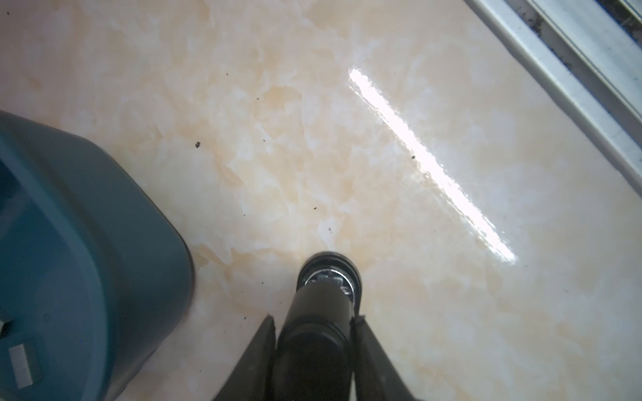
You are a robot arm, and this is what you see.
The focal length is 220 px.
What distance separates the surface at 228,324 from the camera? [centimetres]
14.1 cm
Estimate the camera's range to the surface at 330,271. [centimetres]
12.5 cm
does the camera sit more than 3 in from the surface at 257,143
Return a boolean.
True
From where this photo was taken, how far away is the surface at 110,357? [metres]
0.079 m
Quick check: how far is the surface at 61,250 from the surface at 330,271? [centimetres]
18.5 cm
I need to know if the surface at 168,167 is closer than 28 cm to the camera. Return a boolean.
True
